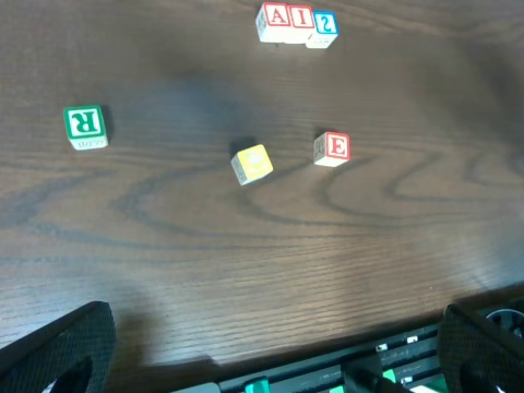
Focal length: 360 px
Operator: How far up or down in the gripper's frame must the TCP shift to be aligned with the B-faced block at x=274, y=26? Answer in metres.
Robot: 0.069 metres up.
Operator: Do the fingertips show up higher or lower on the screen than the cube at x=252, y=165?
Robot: Lower.
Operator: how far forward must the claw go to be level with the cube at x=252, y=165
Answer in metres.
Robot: ~0.263 metres.
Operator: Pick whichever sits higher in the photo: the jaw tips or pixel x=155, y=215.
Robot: Pixel x=155, y=215.
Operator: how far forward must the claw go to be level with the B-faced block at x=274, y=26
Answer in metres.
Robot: ~0.366 metres.
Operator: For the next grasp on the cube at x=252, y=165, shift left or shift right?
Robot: Left.
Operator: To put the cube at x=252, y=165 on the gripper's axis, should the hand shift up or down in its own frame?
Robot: Down.
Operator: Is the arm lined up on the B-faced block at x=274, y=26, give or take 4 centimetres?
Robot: No.
